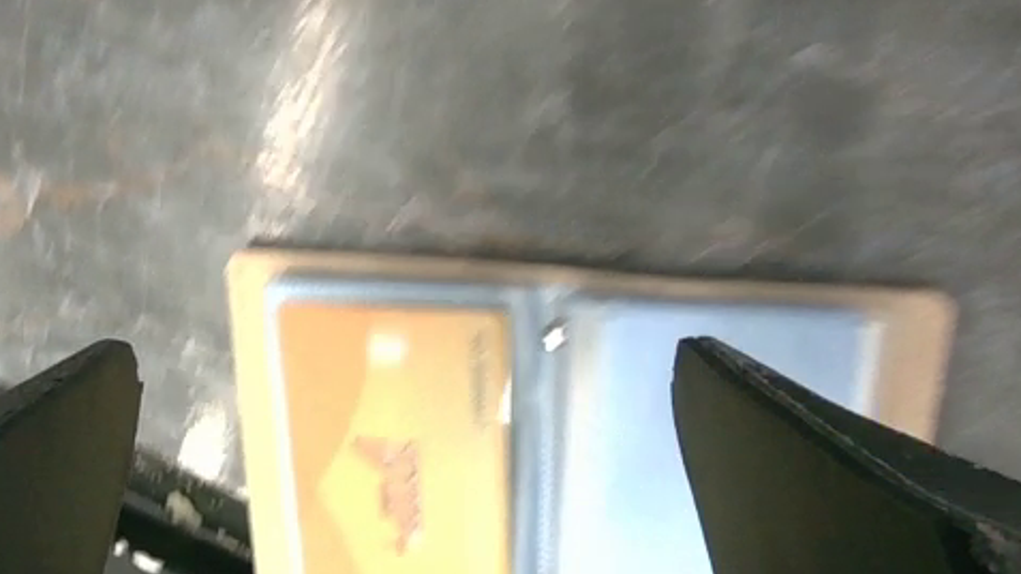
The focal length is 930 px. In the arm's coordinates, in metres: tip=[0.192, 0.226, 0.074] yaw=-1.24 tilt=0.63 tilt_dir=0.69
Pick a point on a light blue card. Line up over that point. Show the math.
Light blue card: pixel (634, 474)
Where the gripper would land: (482, 240)
Offset right in the image ≈ 0.037 m
Offset up in the image ≈ -0.052 m
Image right, in the arm's axes = (cos(yaw), sin(yaw)) = (cos(-1.24), sin(-1.24)) = (0.325, -0.946)
Image up, in the arm's axes = (-sin(yaw), cos(yaw)) = (0.946, 0.325)
Move = offset right × image right + offset up × image up = 0.037 × (0.325, -0.946) + (-0.052) × (0.946, 0.325) = (-0.037, -0.052) m
Target = tip + move = (0.192, 0.226) + (-0.037, -0.052) = (0.155, 0.174) m
Length of the move = √((-0.037)² + (-0.052)²) = 0.064 m
Lined up before the move (within 0.02 m)? 0.064 ≥ 0.02, so no
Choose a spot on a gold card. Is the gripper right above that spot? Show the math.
Gold card: pixel (399, 452)
Where the gripper would land: (482, 240)
Offset right in the image ≈ -0.019 m
Offset up in the image ≈ -0.055 m
Image right, in the arm's axes = (cos(yaw), sin(yaw)) = (cos(-1.24), sin(-1.24)) = (0.325, -0.946)
Image up, in the arm's axes = (-sin(yaw), cos(yaw)) = (0.946, 0.325)
Move = offset right × image right + offset up × image up = -0.019 × (0.325, -0.946) + (-0.055) × (0.946, 0.325) = (-0.058, 0.000) m
Target = tip + move = (0.192, 0.226) + (-0.058, 0.000) = (0.134, 0.226) m
Length of the move = √((-0.058)² + 0.000²) = 0.058 m
Lined up (within 0.02 m)? 0.058 ≥ 0.02, so no
